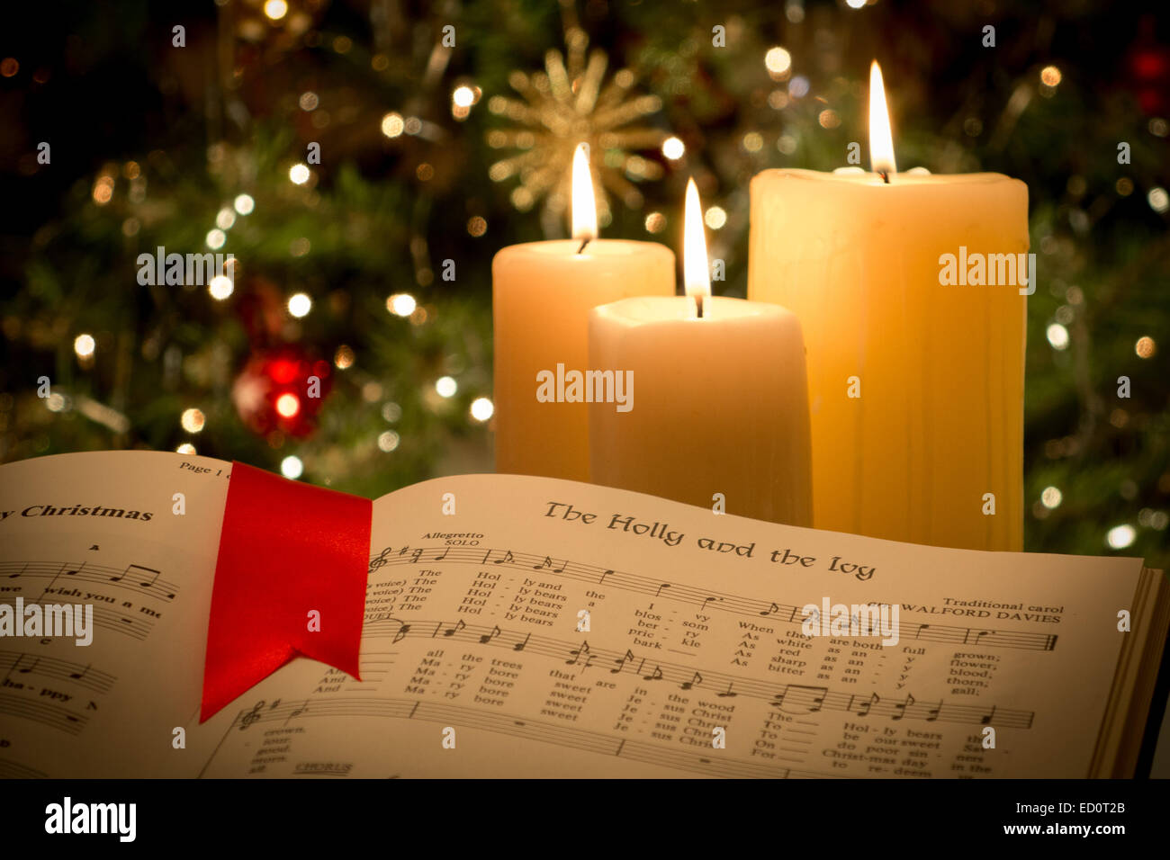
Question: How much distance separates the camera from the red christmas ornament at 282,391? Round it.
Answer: Approx. 74 centimetres.

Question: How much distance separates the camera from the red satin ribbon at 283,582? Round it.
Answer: Approx. 38 centimetres.

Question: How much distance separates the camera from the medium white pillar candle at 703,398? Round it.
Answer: Approx. 37 centimetres.

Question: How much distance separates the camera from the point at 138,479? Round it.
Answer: Approx. 40 centimetres.

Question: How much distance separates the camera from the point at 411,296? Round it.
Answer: Approx. 75 centimetres.

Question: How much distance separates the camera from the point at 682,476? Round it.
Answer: Approx. 38 centimetres.

